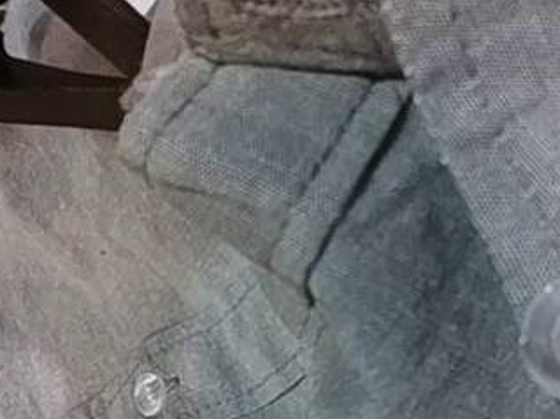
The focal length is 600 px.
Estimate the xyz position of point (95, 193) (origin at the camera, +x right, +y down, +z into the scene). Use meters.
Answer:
(-0.054, -0.005, 0.169)

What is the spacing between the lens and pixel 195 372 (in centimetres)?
14.2

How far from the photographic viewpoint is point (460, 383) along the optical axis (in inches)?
3.74

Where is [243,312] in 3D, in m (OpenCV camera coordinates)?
(-0.009, 0.024, 0.137)

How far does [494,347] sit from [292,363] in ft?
0.15

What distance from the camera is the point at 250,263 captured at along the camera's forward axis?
138 millimetres

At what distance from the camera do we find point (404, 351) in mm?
99

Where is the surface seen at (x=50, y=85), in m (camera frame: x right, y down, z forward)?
(-0.054, -0.029, 0.132)

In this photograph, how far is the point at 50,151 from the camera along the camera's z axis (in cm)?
17.6

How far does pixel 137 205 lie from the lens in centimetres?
16.1

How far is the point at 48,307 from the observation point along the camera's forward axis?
0.18 metres

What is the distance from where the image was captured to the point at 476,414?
0.09 metres

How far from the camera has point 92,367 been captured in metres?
0.17
